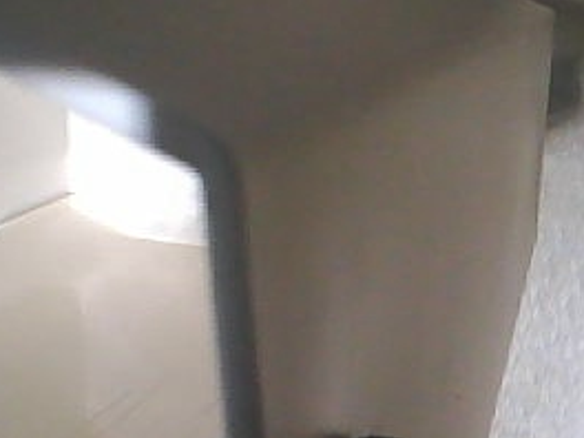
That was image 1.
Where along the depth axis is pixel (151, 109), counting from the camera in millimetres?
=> 72mm
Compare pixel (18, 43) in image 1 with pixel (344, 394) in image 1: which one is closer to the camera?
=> pixel (18, 43) in image 1
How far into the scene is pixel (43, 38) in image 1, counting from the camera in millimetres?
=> 79mm
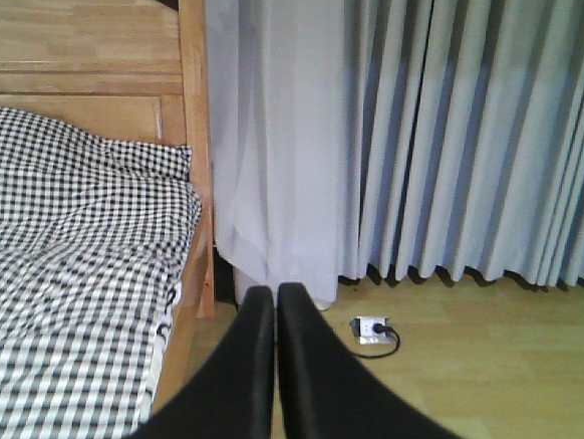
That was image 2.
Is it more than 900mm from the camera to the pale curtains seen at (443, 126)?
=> yes
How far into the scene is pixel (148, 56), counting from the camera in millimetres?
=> 1281mm
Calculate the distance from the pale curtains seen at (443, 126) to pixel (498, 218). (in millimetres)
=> 395mm
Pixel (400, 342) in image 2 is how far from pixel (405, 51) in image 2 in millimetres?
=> 900mm
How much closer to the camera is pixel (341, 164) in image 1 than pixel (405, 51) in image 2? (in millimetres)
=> 1449mm
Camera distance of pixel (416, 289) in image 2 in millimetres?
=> 1851mm
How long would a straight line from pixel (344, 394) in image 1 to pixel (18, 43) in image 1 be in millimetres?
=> 47mm
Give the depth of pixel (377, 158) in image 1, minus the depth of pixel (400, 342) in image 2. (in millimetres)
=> -1484mm
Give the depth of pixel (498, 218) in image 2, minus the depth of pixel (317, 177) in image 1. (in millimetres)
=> 1688mm
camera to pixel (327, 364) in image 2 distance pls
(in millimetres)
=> 83mm
